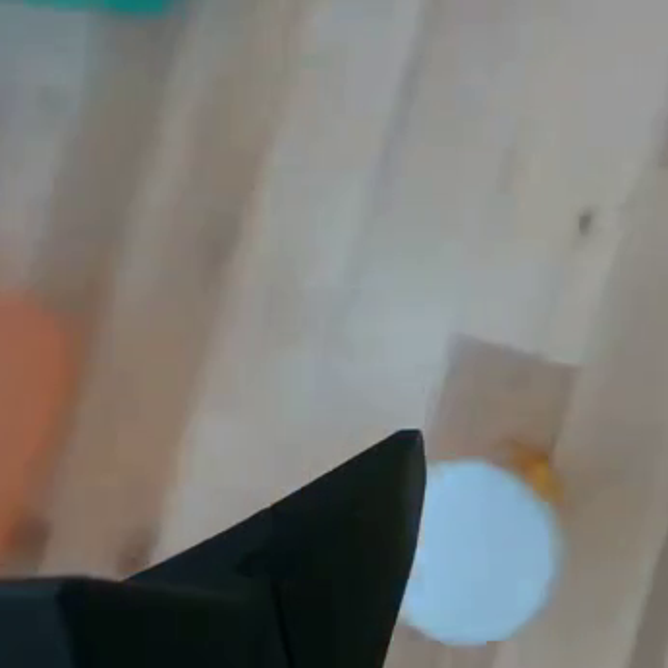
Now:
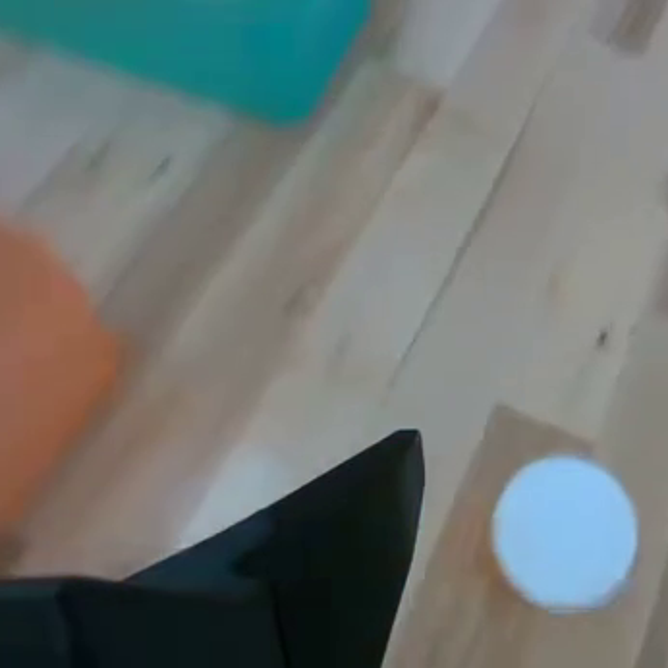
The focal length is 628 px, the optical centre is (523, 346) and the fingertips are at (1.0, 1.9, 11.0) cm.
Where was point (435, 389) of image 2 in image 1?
[385, 320]
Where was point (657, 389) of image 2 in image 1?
[663, 282]
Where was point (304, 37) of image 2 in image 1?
out of view
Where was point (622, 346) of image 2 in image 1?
[614, 229]
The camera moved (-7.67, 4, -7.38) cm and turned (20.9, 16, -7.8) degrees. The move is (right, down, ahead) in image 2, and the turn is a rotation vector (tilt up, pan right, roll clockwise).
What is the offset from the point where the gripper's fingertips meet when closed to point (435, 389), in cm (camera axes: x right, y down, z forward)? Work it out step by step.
Match in image 1: (385, 320)
Lens distortion: small
Without the rotation = (385, 320) rotated by (-20.9, -16, 7.8) degrees = (158, 532)
Shift in x = 158 − 435 = -277 px
Pixels from centre = 158 − 523 = -365 px
Depth = (focal length × move right − pixels from centre × move ahead) ÷ shift = (628 × (-7.67) − (-365) × (-7.38)) ÷ (-277) = (-4816.76 − 2693.7) ÷ (-277) = -7510.46 ÷ (-277) = 27.1 cm
Right of the camera = (x − centre x) × depth ÷ focal length = (435 − 523) × 27.1 ÷ 628 = -3.8 cm
Down from the camera = (y − centre y) × depth ÷ focal length = (389 − 346) × 27.1 ÷ 628 = 1.9 cm
From the fingertips = (right, down, depth) − fingertips = (-3.8, 1.9, 27.1) − (1.0, 1.9, 11.0) = (-4.8, 0.0, 16.1) cm
Between the fingers? no
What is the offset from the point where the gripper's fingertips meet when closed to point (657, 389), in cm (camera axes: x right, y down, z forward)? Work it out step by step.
Match in image 1: (663, 282)
Lens distortion: small
Without the rotation = (663, 282) rotated by (-20.9, -16, 7.8) degrees = (477, 523)
Shift in x = 477 − 657 = -180 px
Pixels from centre = 477 − 523 = -46 px
Depth = (focal length × move right − pixels from centre × move ahead) ÷ shift = (628 × (-7.67) − (-46) × (-7.38)) ÷ (-180) = (-4816.76 − 339.48) ÷ (-180) = -5156.24 ÷ (-180) = 28.6 cm
Right of the camera = (x − centre x) × depth ÷ focal length = (657 − 523) × 28.6 ÷ 628 = 6.1 cm
Down from the camera = (y − centre y) × depth ÷ focal length = (389 − 346) × 28.6 ÷ 628 = 2.0 cm
From the fingertips = (right, down, depth) − fingertips = (6.1, 2.0, 28.6) − (1.0, 1.9, 11.0) = (5.1, 0.1, 17.6) cm
Between the fingers? no
